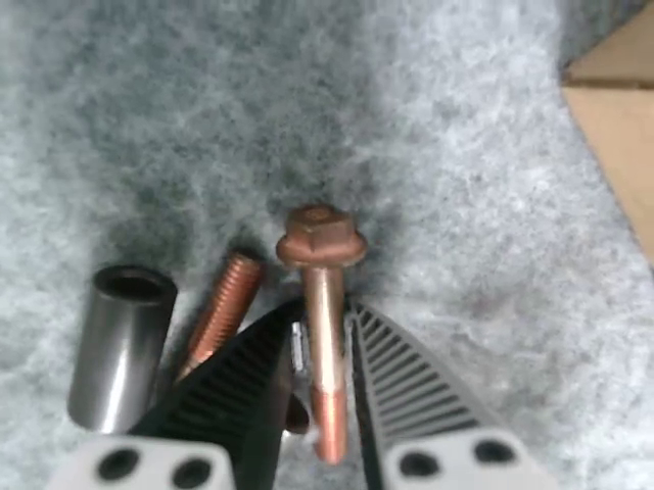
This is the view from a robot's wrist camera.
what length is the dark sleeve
That's around 3.8 centimeters.
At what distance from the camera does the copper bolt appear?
Estimated at 9.9 centimeters.
